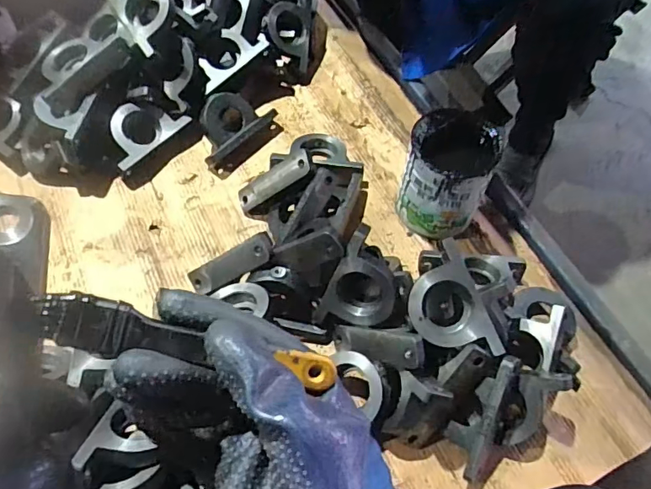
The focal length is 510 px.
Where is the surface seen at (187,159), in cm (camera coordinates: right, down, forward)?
(-23.8, -14.6, 88.4)

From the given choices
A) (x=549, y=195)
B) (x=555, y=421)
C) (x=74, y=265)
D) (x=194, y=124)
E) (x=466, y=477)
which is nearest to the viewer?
(x=466, y=477)

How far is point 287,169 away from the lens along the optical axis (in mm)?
757

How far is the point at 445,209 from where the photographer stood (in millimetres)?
744

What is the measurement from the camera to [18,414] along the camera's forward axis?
21.1 cm

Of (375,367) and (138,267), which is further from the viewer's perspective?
(138,267)

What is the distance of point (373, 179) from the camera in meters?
0.868

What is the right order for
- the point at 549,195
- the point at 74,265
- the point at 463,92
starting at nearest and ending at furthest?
the point at 74,265 → the point at 549,195 → the point at 463,92

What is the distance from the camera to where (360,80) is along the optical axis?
0.995 meters

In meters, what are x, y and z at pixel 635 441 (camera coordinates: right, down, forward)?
(0.410, 0.260, 0.673)

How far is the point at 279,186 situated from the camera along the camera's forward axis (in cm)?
77.5

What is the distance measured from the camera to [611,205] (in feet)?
3.378

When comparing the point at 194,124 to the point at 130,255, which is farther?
the point at 194,124

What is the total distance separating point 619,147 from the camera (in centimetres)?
111.5

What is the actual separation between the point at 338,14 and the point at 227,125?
0.446 metres

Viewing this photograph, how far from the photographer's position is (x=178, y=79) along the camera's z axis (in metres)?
0.869

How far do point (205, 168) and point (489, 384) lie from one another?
22.26 inches

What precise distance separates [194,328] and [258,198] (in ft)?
1.896

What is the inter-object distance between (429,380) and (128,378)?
47.2cm

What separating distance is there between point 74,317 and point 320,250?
0.431m

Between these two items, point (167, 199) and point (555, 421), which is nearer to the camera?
point (555, 421)

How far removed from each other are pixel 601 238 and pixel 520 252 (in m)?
0.303

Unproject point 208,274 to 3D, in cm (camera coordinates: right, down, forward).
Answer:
(-16.7, 4.3, 73.1)
